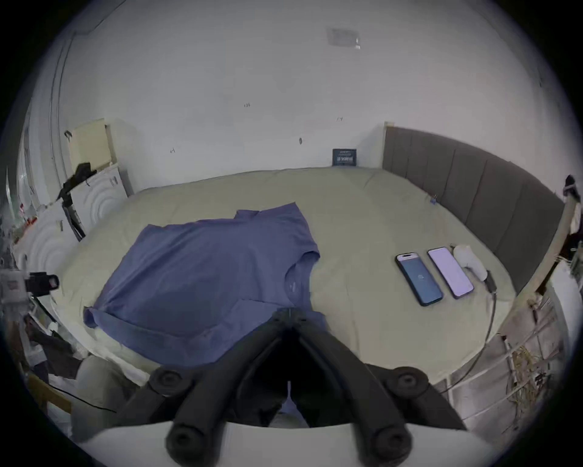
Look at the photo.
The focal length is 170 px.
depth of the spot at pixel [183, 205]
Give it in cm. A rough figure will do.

71 centimetres

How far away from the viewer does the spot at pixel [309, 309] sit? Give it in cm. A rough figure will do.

30 centimetres

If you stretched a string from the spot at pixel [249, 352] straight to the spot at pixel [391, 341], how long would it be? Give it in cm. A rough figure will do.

29 centimetres

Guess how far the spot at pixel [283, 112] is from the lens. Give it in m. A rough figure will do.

0.94 metres

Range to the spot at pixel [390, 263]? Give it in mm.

369 millimetres

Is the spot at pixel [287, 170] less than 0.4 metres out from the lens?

no

